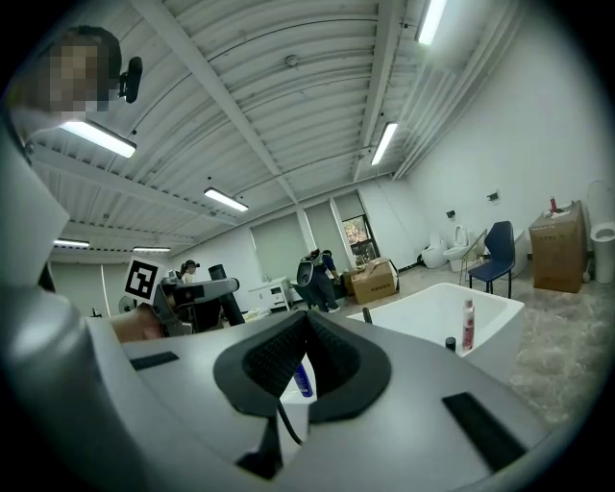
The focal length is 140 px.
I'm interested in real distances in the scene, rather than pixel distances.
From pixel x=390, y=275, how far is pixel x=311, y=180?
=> I'd say 8.6 feet.
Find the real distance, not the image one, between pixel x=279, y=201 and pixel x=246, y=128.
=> Roughly 7.9 feet.
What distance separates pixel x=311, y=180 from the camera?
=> Pixel x=311, y=180 sits about 10.8 feet away.
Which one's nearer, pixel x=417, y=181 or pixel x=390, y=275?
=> The closer one is pixel x=390, y=275.
